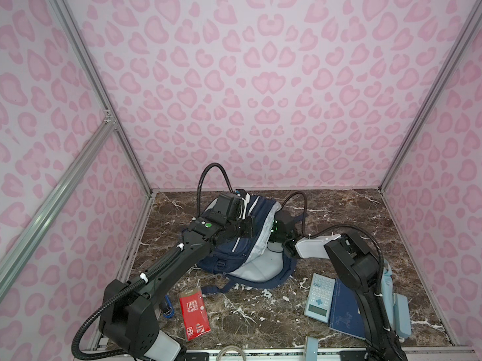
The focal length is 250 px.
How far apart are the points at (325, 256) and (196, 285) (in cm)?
49.8
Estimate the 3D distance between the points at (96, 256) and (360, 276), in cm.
87.8
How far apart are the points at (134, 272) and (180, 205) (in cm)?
36.3
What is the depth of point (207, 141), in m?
1.063
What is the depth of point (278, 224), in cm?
83.6
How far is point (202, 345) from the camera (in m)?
0.788
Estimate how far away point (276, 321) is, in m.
0.836
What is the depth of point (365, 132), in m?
1.040
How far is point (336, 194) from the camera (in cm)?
121.1
